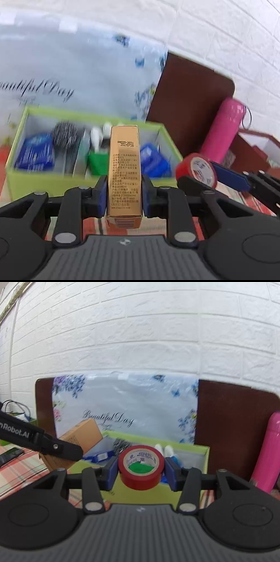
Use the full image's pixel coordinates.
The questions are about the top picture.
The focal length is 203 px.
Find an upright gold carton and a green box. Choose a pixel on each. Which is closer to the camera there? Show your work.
Upright gold carton: at (124, 171), depth ≈ 13.6 cm
Green box: at (45, 182), depth ≈ 24.0 cm
Comparison: 13.6 < 24.0
Answer: upright gold carton
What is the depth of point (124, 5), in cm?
31.3
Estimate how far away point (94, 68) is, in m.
0.34
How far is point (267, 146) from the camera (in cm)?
62.9
